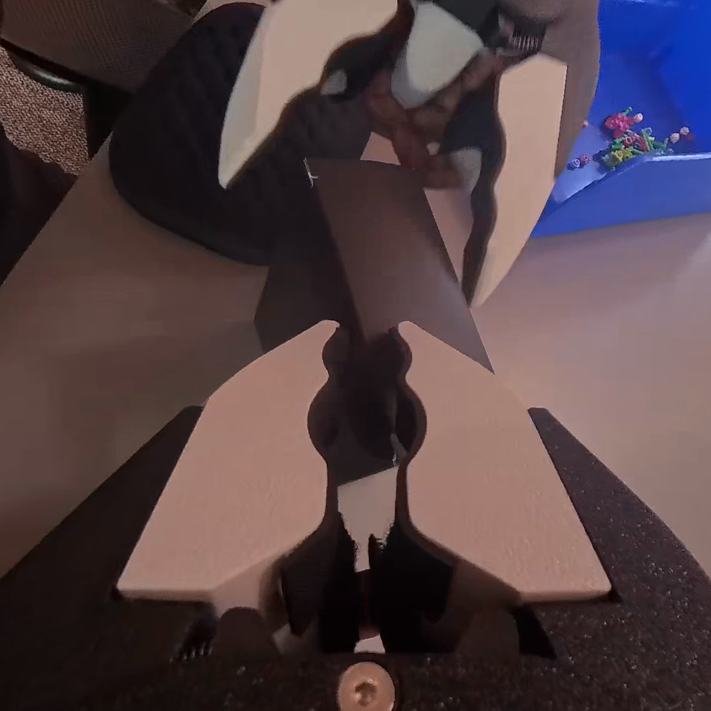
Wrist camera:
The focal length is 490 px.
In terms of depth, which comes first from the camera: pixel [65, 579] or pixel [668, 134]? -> pixel [65, 579]
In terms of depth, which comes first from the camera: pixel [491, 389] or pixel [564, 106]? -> pixel [491, 389]
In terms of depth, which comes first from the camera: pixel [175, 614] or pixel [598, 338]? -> pixel [175, 614]
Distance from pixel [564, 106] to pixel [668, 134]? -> 38.3 cm
